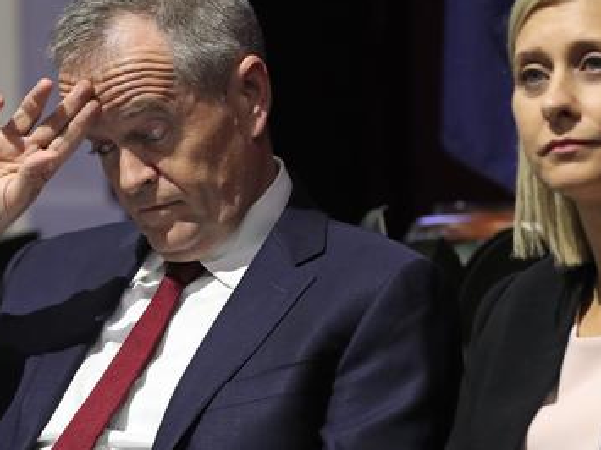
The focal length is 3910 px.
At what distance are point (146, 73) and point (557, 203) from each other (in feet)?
2.60

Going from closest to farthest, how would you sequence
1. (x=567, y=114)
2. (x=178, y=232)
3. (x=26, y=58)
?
(x=567, y=114) < (x=178, y=232) < (x=26, y=58)

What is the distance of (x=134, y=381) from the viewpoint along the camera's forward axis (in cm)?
583

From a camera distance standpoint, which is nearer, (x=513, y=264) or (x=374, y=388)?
(x=374, y=388)

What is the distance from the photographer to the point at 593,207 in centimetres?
507

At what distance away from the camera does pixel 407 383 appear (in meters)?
5.48

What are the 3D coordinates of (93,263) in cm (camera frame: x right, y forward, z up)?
(-33, 631, -6)

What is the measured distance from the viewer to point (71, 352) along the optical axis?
19.8 feet

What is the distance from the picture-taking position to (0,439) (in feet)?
19.7

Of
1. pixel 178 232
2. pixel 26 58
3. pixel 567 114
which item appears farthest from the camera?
pixel 26 58

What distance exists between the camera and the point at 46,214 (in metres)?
10.1

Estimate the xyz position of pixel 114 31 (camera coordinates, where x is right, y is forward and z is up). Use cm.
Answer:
(-28, 588, 29)

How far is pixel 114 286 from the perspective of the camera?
20.2 feet

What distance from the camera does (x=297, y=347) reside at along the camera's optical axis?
5.55 meters

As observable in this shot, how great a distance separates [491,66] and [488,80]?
0.10ft

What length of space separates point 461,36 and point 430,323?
2457 mm

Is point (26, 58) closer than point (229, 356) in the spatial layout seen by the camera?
No

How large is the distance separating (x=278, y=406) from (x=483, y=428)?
37cm

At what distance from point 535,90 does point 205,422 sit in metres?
0.75

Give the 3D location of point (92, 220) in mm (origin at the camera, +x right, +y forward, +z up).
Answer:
(-533, 10003, 11)

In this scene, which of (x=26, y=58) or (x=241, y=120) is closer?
(x=241, y=120)

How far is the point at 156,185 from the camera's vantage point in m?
5.85

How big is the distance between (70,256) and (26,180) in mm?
497
